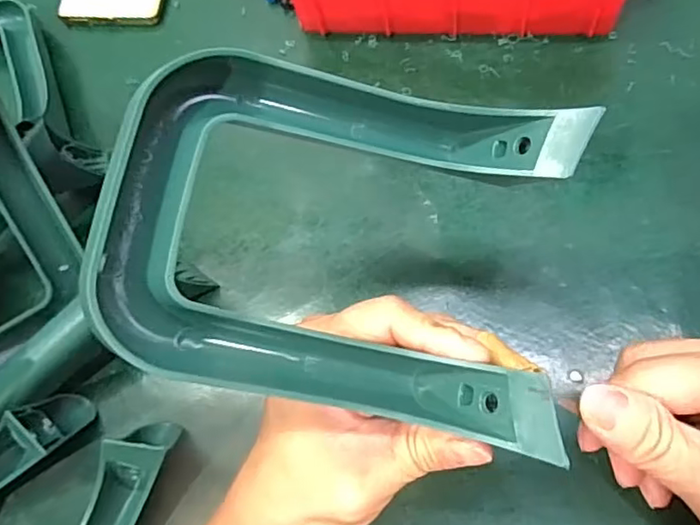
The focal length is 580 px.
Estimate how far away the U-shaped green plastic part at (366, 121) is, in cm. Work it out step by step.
Edges: (87, 308), (548, 380)
Physical size ≈ 17.5 cm
Size in pixels = √((548 - 87)² + (380 - 308)²) = 467 px
Depth = focal length × physical size / size in pixels = 580 × 17.5 / 467 = 21.7 cm
